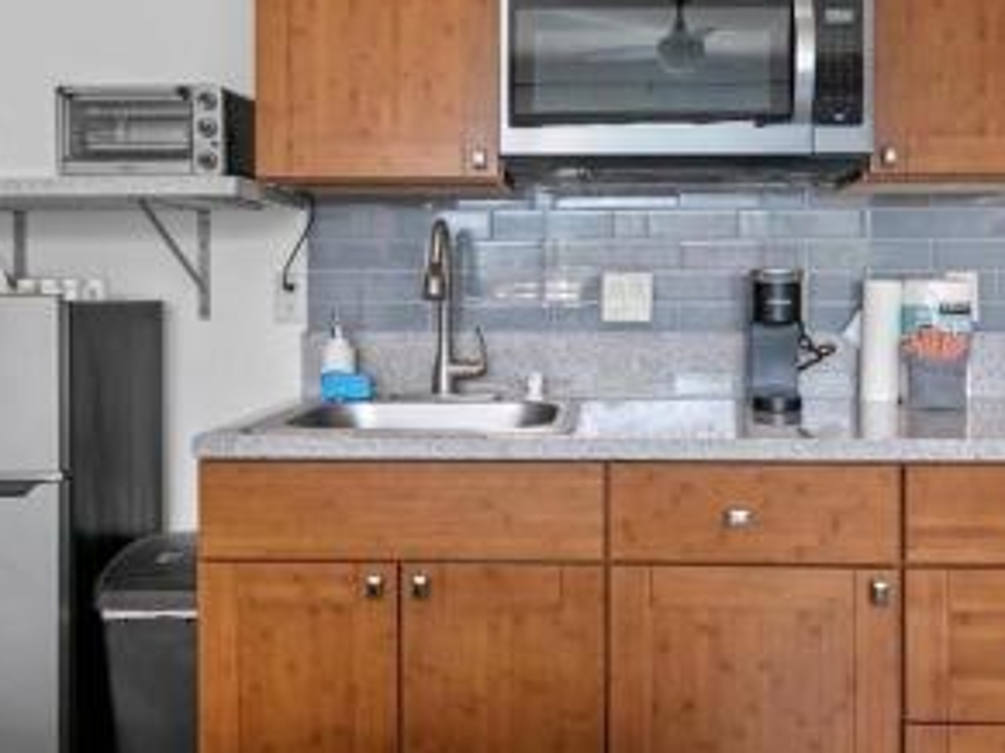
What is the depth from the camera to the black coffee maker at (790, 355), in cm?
237.3
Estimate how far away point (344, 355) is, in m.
2.467
